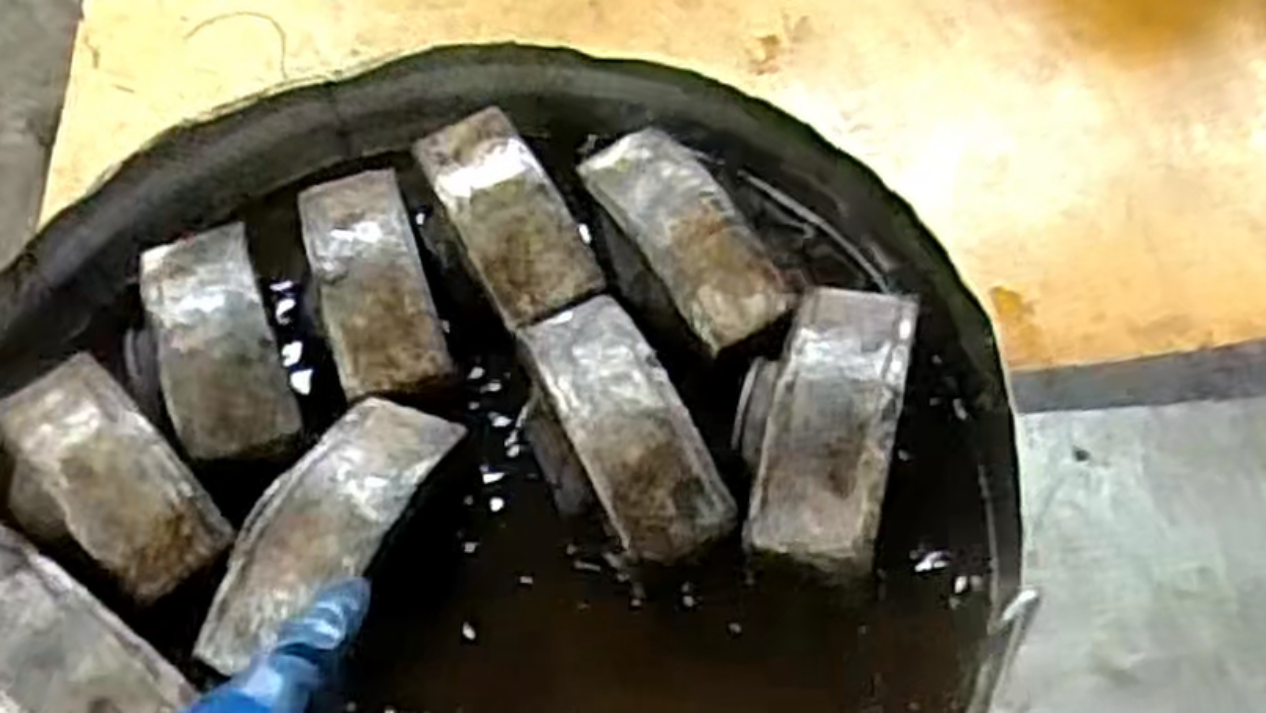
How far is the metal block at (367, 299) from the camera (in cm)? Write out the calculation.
Opposite edges: (337, 179), (405, 394)
Physical size ≈ 12.9 cm
Apparent size = √((405 − 337)² + (394 − 179)²) = 225 px
Focal length ≈ 1160 px
Distance from the camera = focal length × physical size ÷ apparent size = 1160 × 12.9 ÷ 225 = 66.5 cm
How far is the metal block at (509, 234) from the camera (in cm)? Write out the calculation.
Opposite edges: (454, 122), (558, 312)
Physical size ≈ 12.7 cm
Apparent size = √((558 − 454)² + (312 − 122)²) = 217 px
Distance from the camera = focal length × physical size ÷ apparent size = 1160 × 12.7 ÷ 217 = 67.9 cm
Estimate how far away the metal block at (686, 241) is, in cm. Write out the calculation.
Opposite edges: (617, 139), (761, 331)
Physical size ≈ 13.6 cm
Apparent size = √((761 − 617)² + (331 − 139)²) = 240 px
Distance from the camera = focal length × physical size ÷ apparent size = 1160 × 13.6 ÷ 240 = 65.7 cm
